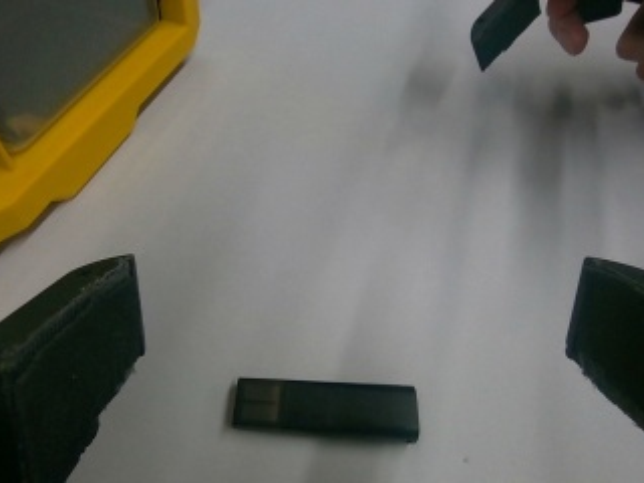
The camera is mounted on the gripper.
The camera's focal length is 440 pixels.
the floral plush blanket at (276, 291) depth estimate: No floral plush blanket in this image
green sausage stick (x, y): Not visible
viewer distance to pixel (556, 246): 20.7 centimetres
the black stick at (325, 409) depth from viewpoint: 14.3 centimetres
